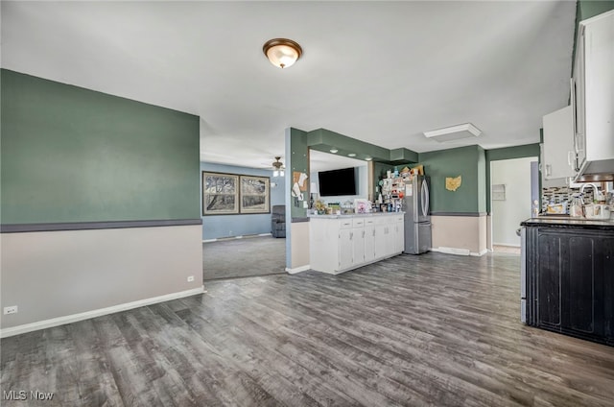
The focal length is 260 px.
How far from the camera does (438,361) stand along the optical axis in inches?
75.5

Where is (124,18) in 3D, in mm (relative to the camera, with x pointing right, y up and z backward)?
(-1311, 1325, -1873)

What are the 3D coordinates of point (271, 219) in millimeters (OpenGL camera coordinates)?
(-1299, -587, -9688)

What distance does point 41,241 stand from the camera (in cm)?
264

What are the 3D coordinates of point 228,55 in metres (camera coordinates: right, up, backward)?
(-0.70, 1.33, -2.34)

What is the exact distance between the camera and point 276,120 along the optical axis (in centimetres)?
415

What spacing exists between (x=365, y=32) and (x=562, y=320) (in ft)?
9.80

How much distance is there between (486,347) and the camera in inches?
82.7

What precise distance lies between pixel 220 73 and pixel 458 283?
4.16 m

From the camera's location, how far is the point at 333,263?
4.43m

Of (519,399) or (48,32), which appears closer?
(519,399)

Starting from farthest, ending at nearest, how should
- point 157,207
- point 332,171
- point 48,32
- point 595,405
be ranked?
point 332,171
point 157,207
point 48,32
point 595,405

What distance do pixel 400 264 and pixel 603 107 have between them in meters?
4.01

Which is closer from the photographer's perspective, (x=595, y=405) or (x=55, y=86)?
(x=595, y=405)

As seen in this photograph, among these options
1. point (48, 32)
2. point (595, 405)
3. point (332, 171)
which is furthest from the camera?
point (332, 171)

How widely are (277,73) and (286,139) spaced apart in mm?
1932

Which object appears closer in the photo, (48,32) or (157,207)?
(48,32)

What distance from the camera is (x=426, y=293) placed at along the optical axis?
3.42m

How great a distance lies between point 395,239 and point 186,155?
4.57 meters

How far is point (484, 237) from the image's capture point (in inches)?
249

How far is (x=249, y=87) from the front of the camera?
299 centimetres

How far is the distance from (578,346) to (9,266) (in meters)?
5.06

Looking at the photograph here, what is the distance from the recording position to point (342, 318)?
2680 millimetres
